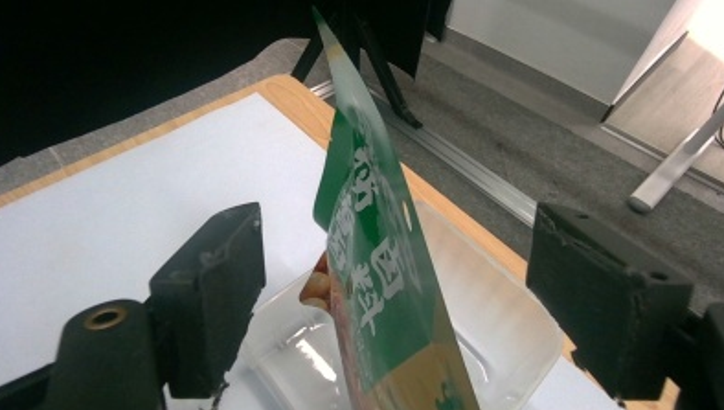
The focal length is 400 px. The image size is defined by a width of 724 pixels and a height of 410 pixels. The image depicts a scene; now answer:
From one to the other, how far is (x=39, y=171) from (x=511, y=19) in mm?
1645

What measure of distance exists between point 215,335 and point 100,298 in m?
0.305

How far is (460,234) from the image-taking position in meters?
0.251

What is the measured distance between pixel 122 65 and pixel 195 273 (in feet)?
4.202

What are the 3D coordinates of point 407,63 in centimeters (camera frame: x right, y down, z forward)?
(15.8, -49.6, 139.7)

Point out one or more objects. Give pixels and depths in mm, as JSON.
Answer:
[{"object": "container", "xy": [489, 344], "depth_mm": 270}, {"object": "pouch", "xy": [379, 280], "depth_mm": 147}]

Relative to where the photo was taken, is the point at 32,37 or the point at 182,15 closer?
the point at 32,37

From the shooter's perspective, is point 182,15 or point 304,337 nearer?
point 304,337

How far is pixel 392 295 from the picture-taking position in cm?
14.1

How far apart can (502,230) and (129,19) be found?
1.170 m

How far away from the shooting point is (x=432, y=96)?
152.4cm

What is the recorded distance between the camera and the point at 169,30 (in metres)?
1.128

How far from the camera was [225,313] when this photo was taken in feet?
0.252

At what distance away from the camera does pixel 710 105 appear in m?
1.525

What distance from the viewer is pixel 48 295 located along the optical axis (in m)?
0.315

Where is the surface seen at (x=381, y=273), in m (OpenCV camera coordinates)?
(0.007, 0.025, 0.146)

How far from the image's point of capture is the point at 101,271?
1.078 feet

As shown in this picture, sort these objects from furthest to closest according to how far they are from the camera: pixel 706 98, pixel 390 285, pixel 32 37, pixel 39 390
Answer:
pixel 706 98 → pixel 32 37 → pixel 390 285 → pixel 39 390
